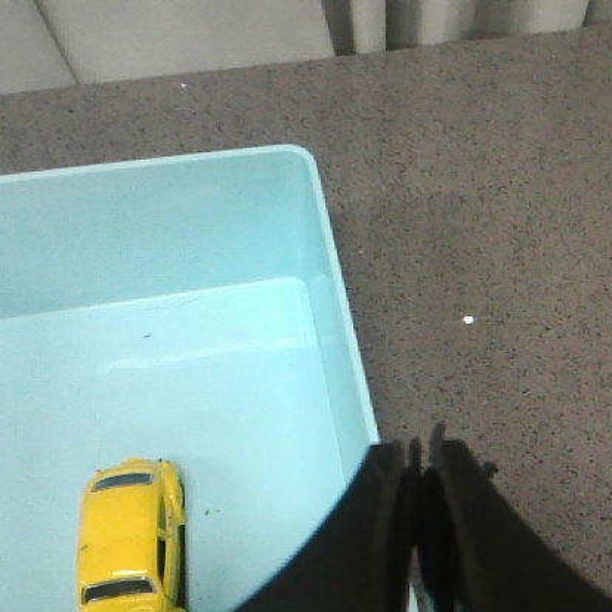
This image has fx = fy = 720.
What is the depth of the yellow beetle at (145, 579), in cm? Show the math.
True size ≈ 5.0 cm
Edges: (77, 574), (185, 583)
Size in pixels = √((185 - 77)² + (583 - 574)²) = 108 px
Distance = focal length · true size / size in pixels = 720 · 5.0 / 108 = 33.3 cm
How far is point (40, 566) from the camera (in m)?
0.35
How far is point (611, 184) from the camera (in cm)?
52.0
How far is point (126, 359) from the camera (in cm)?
41.2
